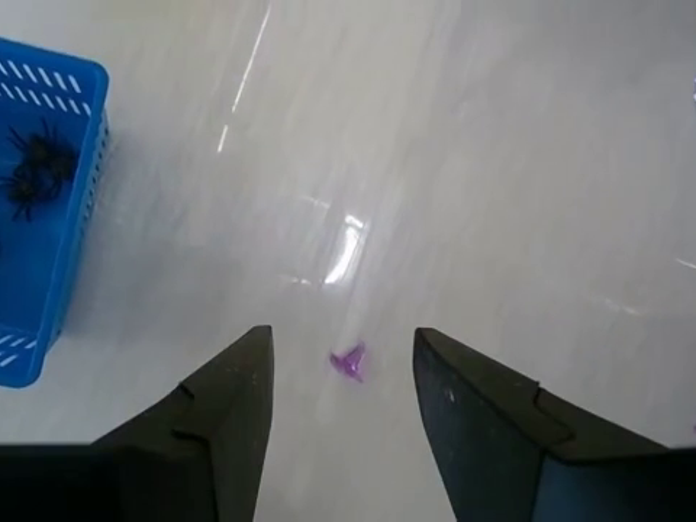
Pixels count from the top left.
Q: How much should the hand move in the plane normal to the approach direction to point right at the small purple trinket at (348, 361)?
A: It's 17 millimeters to the right and 97 millimeters down.
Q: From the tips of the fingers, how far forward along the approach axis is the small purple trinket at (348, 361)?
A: Close to 152 millimeters.
